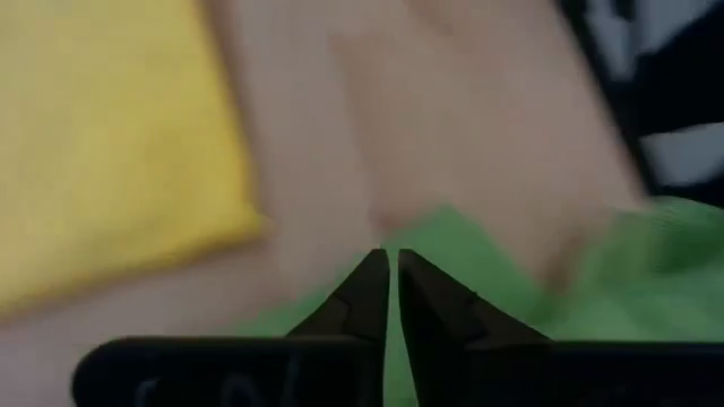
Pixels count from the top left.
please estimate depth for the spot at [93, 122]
15.1 cm
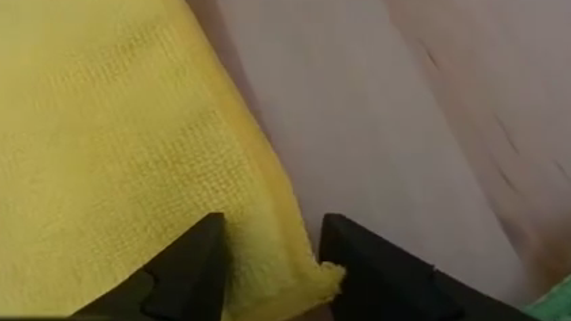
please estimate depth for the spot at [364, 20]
12.1 cm
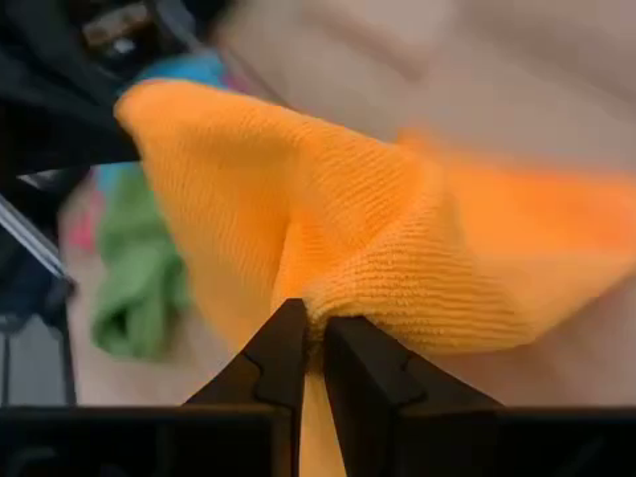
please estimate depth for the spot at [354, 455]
8.2 cm
